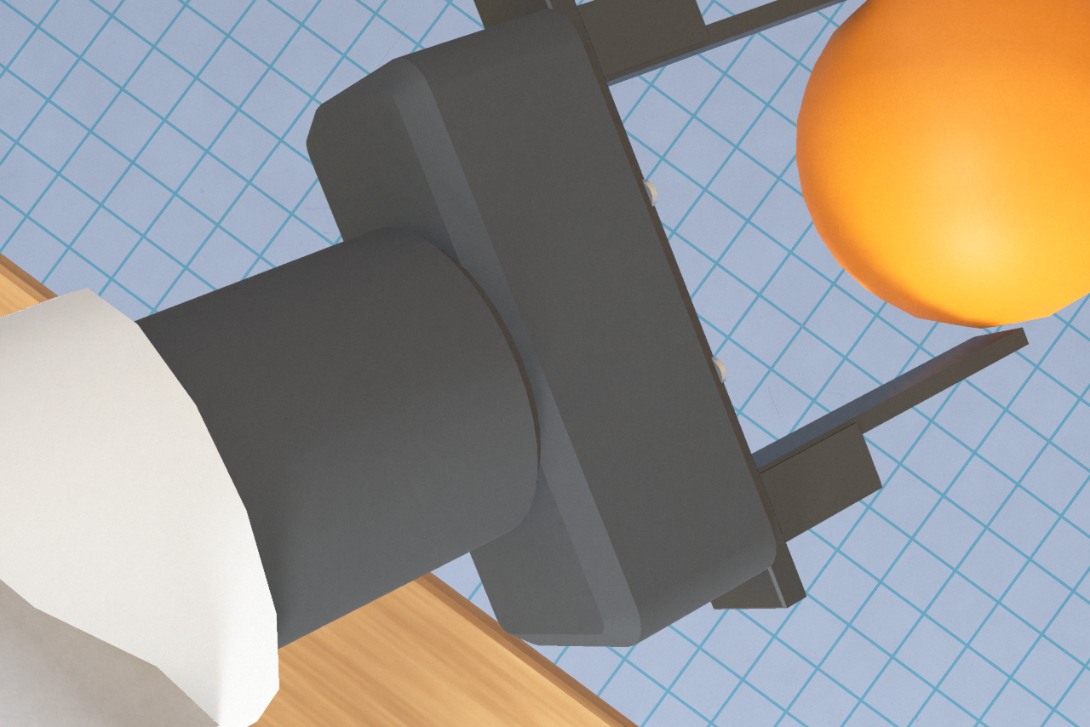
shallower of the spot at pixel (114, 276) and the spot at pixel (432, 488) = The spot at pixel (432, 488)
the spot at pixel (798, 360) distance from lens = 145 cm
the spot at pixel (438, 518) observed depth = 28 cm
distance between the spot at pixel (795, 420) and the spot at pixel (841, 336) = 8 cm
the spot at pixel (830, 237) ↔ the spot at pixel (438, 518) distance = 13 cm
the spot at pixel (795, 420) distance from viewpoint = 145 cm
